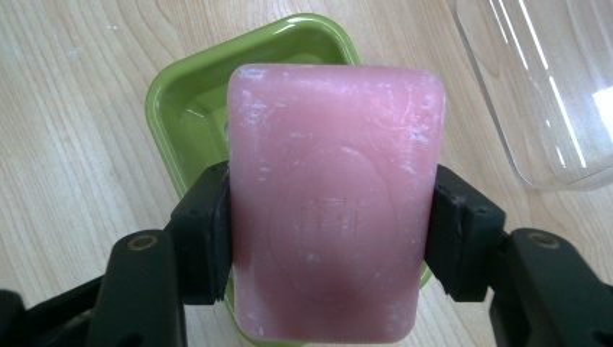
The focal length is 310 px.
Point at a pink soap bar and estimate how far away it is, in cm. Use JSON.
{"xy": [334, 126], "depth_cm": 7.0}
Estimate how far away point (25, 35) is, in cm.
15.9
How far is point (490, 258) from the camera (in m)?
0.07
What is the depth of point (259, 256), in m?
0.08
